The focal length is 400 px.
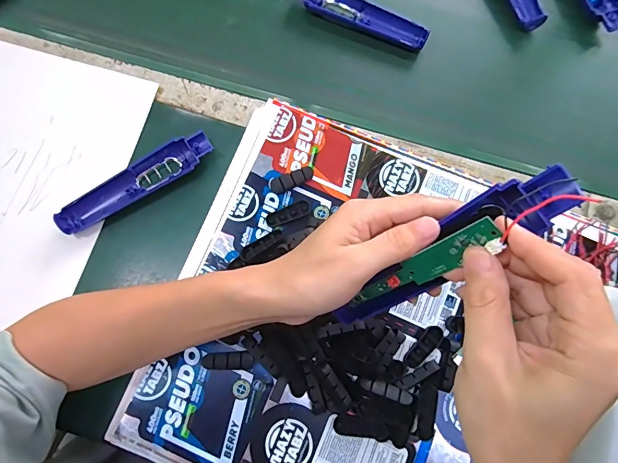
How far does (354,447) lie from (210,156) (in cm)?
32.8

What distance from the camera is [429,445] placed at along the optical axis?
1.223 ft

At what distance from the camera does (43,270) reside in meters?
0.397

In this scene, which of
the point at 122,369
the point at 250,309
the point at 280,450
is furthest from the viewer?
the point at 280,450

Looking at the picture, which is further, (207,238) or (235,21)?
(235,21)

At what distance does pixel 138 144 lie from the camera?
0.438 metres

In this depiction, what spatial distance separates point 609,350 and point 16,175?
1.713 feet

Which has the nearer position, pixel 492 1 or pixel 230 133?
pixel 230 133

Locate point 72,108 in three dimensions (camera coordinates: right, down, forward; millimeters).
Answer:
(-269, -139, 442)

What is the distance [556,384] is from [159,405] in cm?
32.1

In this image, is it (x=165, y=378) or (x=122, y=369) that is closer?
(x=122, y=369)

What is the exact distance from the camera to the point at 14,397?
0.903ft

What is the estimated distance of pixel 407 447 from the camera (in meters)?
0.372

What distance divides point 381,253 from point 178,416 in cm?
25.7

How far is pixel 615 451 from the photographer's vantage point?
317 mm

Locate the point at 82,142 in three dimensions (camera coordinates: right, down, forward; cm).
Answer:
(-25.5, -10.0, 43.7)

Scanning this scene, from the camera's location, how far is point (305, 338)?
0.360m

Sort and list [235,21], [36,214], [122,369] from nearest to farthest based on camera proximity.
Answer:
1. [122,369]
2. [36,214]
3. [235,21]

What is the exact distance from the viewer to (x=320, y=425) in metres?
0.372

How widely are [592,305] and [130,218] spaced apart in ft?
1.311

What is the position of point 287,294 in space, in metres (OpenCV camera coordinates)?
(-0.015, 0.041, 0.255)

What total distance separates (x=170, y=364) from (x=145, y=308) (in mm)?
115

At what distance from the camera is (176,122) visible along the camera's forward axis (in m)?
0.449
